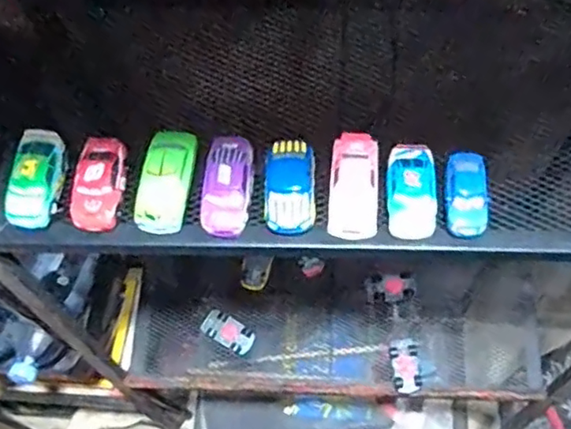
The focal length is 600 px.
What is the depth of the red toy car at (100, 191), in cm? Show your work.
Edges: (105, 137), (90, 232)
Actual size ~ 7.4 cm
Size in the image = sqrt((105 - 90)**2 + (232 - 137)**2) = 96 px
Distance = focal length * actual size / size in the image = 600 * 7.4 / 96 = 46.2 cm
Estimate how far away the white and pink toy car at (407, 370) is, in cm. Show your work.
Edges: (403, 339), (409, 396)
Actual size ~ 7.5 cm
Size in the image = sqrt((409 - 403)**2 + (396 - 339)**2) = 57 px
Distance = focal length * actual size / size in the image = 600 * 7.5 / 57 = 78.9 cm
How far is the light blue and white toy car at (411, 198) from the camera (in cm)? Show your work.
Edges: (409, 144), (412, 241)
Actual size ~ 7.2 cm
Size in the image = sqrt((412 - 409)**2 + (241 - 144)**2) = 97 px
Distance = focal length * actual size / size in the image = 600 * 7.2 / 97 = 44.5 cm
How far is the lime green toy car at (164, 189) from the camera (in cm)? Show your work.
Edges: (178, 131), (153, 235)
Actual size ~ 8.1 cm
Size in the image = sqrt((178 - 153)**2 + (235 - 131)**2) = 107 px
Distance = focal length * actual size / size in the image = 600 * 8.1 / 107 = 45.4 cm
